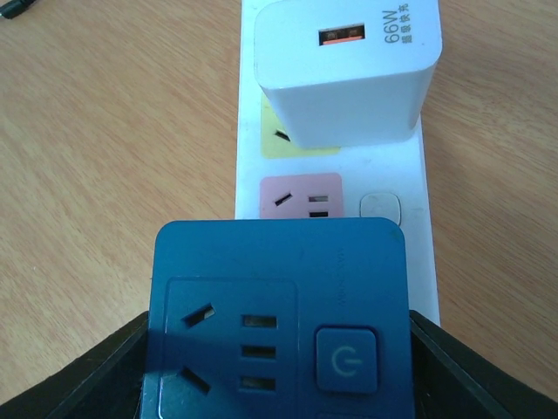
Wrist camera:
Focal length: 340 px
> Adding atmospheric haze in post, where far objects fade toward gray, which of the long white power strip or the plug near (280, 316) would keep more of its original color?
the plug
> Starting a slow downward pan at the top of the picture, which would a viewer see before the other: the white USB adapter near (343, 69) or the long white power strip?
the white USB adapter
> If y grows downward from the top of the photo, does the white USB adapter have a bigger y than the power button near (345, 351)?
no
> Would it be incorrect to say the long white power strip sits farther from the lens than the power button near (345, 351)?
no
